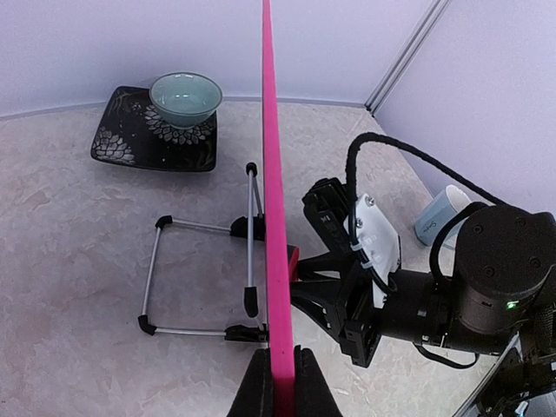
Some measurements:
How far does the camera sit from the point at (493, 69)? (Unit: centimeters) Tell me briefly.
Somewhere near 53.5cm.
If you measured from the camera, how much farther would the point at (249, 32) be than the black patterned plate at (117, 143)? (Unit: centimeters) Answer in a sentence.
The point at (249, 32) is farther by 9.5cm.
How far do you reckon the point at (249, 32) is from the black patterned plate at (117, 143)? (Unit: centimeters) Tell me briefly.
Best guess: 31.8cm.
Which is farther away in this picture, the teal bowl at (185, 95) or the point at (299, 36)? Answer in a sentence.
The point at (299, 36) is the more distant one.
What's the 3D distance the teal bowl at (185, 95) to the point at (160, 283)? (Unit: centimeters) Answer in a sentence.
The distance is about 32.3cm.
